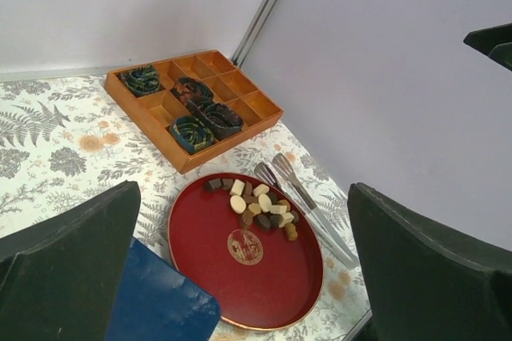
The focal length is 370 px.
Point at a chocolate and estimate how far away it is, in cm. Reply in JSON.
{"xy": [261, 220], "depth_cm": 70.9}
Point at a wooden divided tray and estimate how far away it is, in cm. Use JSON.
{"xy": [152, 110], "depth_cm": 77.5}
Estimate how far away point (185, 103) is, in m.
0.774
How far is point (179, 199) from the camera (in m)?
0.655
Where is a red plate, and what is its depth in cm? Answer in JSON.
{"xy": [264, 283], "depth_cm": 63.2}
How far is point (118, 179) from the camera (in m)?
0.645
